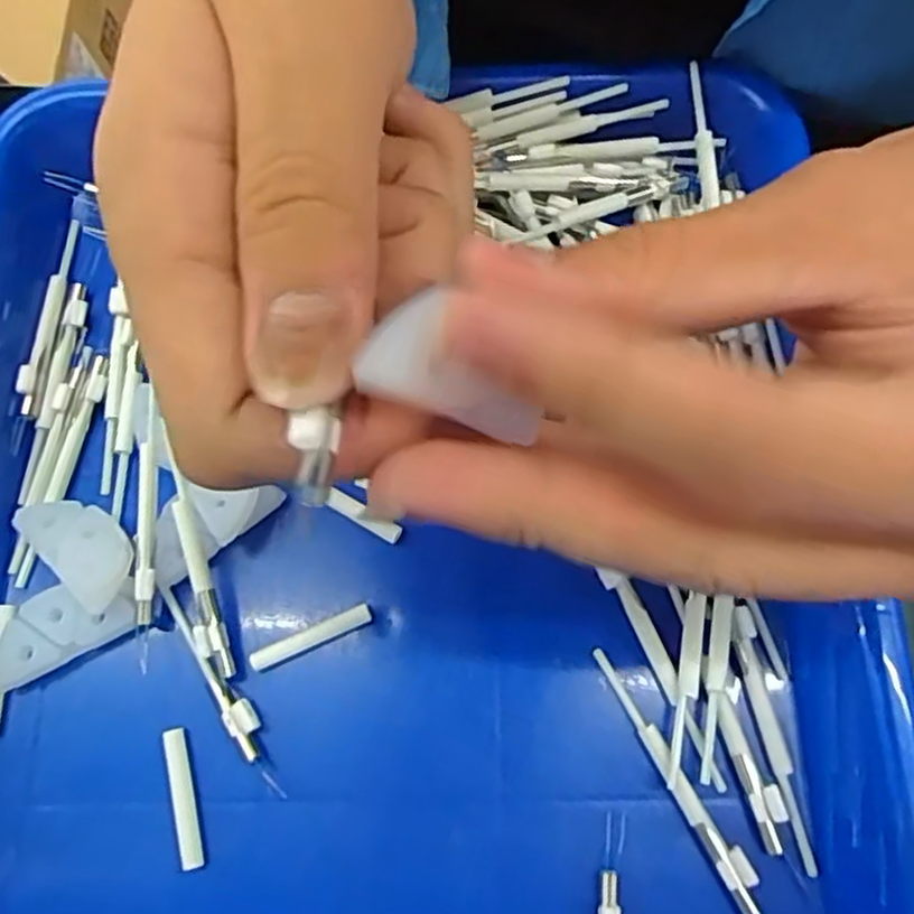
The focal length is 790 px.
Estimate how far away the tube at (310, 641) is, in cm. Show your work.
Endpoints: (250, 665), (371, 611)
Real size ≈ 3.6 cm
Size in the image = sqrt((371 - 250)^2 + (665 - 611)^2) = 133 px
Distance = focal length * real size / size in the image = 790 * 3.6 / 133 = 21.4 cm
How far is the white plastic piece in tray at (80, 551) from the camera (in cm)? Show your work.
Endpoints: (17, 511), (104, 612)
Real size ≈ 3.6 cm
Size in the image = sqrt((104 - 17)^2 + (612 - 511)^2) = 133 px
Distance = focal length * real size / size in the image = 790 * 3.6 / 133 = 21.4 cm
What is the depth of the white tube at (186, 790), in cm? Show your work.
Endpoints: (173, 727), (194, 870)
Real size ≈ 3.6 cm
Size in the image = sqrt((194 - 173)^2 + (870 - 727)^2) = 145 px
Distance = focal length * real size / size in the image = 790 * 3.6 / 145 = 19.6 cm
